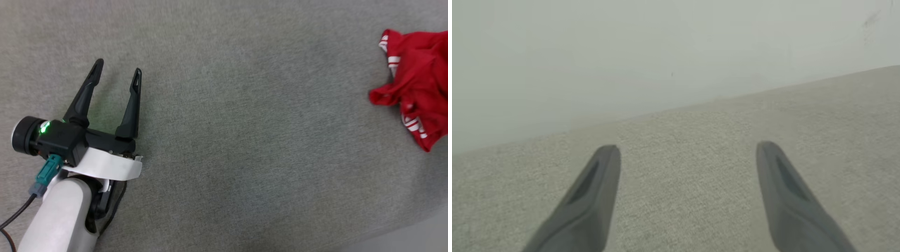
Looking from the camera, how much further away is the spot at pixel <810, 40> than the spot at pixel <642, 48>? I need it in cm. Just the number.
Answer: 13.4
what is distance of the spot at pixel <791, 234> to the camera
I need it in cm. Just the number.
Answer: 7.9
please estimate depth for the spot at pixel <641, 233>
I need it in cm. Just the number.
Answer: 20.1
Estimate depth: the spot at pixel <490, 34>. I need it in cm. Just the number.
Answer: 40.1
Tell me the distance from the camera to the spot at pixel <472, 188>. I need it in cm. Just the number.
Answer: 24.8
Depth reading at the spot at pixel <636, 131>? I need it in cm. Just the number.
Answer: 31.0
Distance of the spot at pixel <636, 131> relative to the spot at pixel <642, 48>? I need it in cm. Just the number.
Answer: 21.0
